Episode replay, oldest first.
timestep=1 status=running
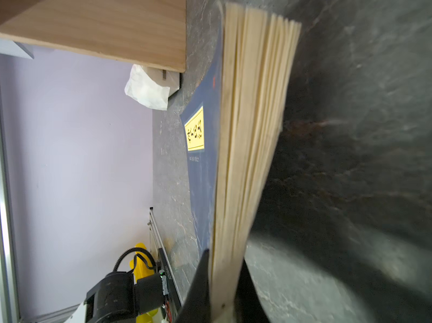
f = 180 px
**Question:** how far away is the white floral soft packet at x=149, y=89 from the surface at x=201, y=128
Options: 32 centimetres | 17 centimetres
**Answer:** 17 centimetres

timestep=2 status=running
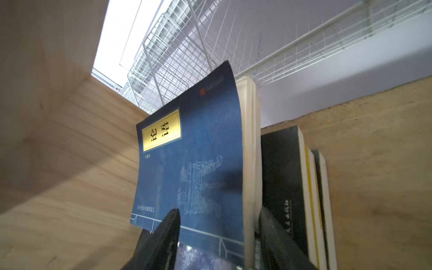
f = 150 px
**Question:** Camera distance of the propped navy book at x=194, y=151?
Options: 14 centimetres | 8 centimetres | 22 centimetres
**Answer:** 14 centimetres

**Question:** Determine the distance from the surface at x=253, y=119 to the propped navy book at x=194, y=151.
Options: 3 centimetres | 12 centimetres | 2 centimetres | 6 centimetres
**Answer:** 6 centimetres

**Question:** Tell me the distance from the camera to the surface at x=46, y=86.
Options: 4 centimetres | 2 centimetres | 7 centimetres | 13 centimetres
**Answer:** 13 centimetres

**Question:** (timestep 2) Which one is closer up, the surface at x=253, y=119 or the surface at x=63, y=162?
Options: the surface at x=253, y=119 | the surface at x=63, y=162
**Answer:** the surface at x=253, y=119

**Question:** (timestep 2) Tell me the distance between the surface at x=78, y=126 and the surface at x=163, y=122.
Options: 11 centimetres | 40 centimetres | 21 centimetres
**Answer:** 11 centimetres

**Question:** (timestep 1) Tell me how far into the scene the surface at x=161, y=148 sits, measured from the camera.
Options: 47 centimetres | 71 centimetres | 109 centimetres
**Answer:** 47 centimetres

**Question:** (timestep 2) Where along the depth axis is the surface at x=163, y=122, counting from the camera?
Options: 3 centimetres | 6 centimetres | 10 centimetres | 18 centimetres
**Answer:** 18 centimetres

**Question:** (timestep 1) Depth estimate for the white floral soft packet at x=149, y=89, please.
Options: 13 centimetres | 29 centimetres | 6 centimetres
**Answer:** 29 centimetres

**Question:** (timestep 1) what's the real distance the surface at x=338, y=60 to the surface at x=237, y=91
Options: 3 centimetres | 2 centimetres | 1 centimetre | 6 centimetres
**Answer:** 6 centimetres

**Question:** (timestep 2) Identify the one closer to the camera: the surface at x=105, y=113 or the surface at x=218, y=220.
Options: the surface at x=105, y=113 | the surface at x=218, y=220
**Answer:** the surface at x=218, y=220

